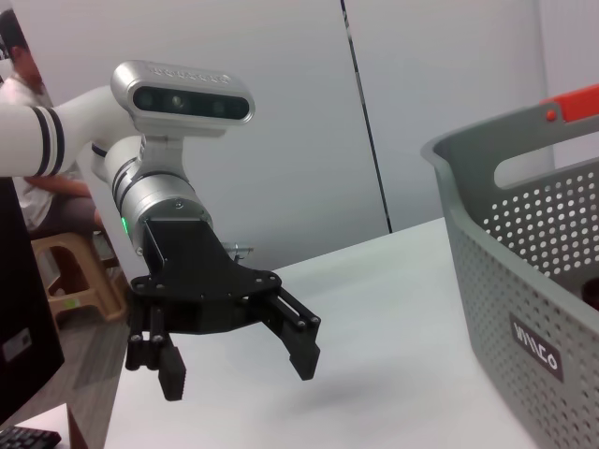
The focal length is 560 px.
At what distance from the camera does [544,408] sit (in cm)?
35.9

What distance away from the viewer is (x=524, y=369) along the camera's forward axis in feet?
1.220

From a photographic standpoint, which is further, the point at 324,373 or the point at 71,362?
the point at 71,362

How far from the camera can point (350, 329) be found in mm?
595

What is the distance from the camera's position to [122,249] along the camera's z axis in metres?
0.792

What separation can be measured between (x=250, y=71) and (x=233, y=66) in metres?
0.022

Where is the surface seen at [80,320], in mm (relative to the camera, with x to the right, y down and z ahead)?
(-995, 410, 2534)

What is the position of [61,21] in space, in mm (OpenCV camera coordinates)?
(-290, -245, 681)

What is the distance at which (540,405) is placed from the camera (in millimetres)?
362

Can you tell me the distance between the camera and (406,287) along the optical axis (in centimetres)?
64.3

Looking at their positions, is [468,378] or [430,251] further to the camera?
[430,251]

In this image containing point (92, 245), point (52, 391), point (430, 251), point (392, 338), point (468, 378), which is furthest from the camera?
point (92, 245)

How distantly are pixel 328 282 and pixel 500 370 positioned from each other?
0.995 feet

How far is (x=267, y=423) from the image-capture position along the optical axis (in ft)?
1.631

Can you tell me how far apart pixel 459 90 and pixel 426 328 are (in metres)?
0.371

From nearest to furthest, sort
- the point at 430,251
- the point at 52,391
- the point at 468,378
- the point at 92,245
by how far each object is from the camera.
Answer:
the point at 468,378 < the point at 430,251 < the point at 52,391 < the point at 92,245

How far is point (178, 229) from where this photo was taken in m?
0.446

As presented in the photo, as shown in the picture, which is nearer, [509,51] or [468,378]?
[468,378]

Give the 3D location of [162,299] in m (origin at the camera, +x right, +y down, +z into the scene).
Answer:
(-0.094, 0.047, 0.375)

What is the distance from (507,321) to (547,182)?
18.7cm

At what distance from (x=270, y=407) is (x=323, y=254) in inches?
11.71

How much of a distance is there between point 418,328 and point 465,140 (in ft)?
0.643

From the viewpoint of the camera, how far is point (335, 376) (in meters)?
0.531
